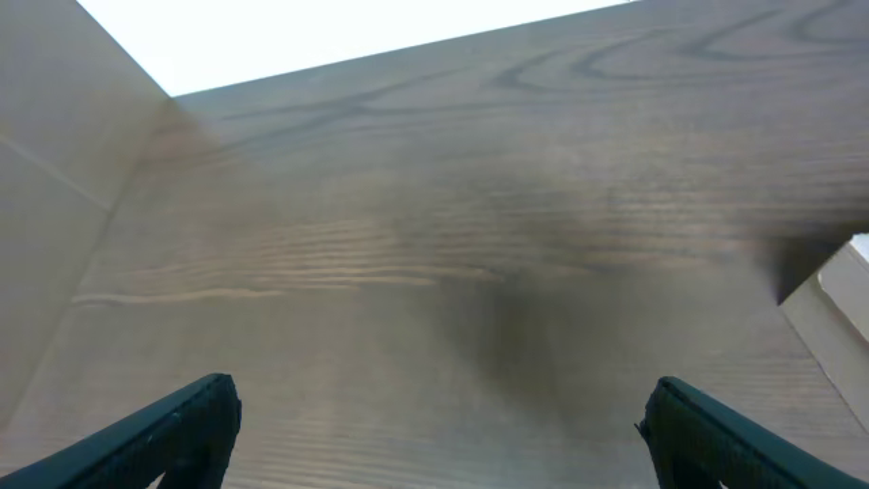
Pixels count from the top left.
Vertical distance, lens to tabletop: 35 cm.
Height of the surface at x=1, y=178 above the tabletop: 12 cm.
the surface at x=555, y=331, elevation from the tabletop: 0 cm.
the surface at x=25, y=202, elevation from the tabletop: 9 cm.
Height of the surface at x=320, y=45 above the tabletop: 3 cm.
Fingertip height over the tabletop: 26 cm.
